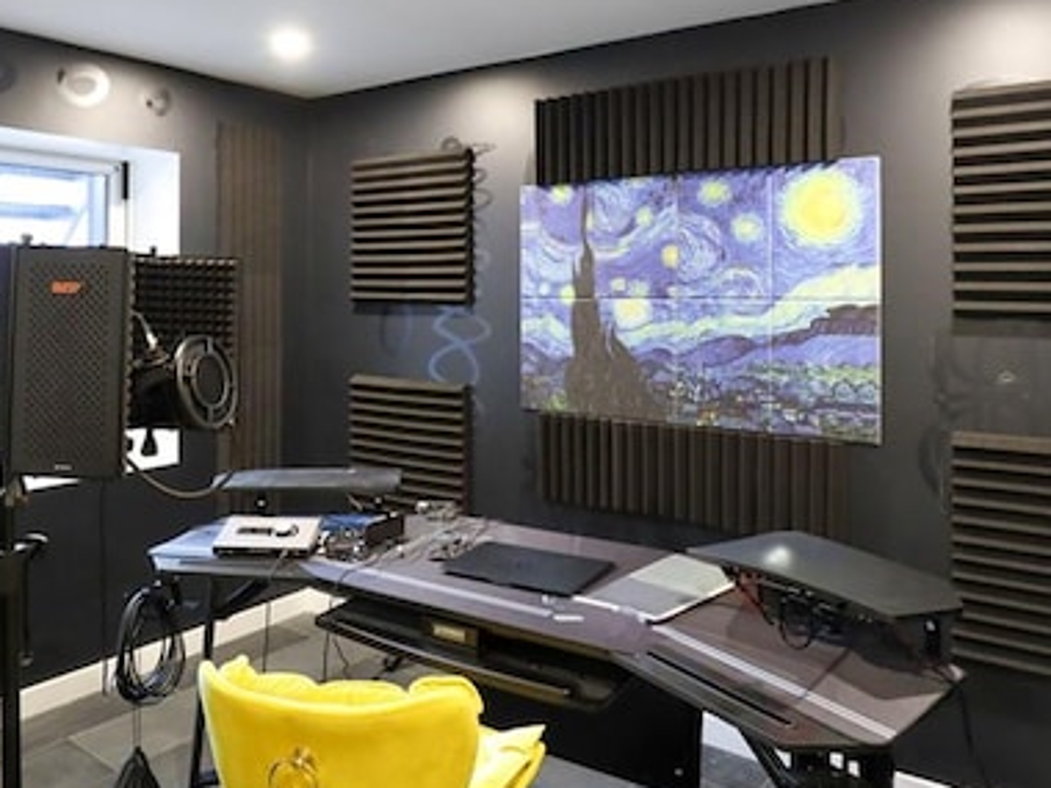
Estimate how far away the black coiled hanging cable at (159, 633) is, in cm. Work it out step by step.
Opposite edges: (156, 580), (145, 704)
True span ≈ 34.0 cm
Span in the image = √((156 - 145)² + (704 - 580)²) = 124 px
Focal length ≈ 900 px
Depth = focal length · true span / span in the image = 900 · 34.0 / 124 = 246.8 cm
